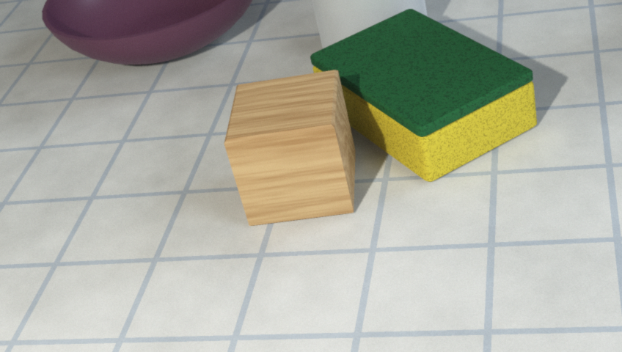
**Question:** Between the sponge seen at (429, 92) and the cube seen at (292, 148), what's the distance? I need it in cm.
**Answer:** 8.0

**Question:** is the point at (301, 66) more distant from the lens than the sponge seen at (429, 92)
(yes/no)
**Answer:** Yes

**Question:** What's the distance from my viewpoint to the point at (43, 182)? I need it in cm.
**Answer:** 56.9

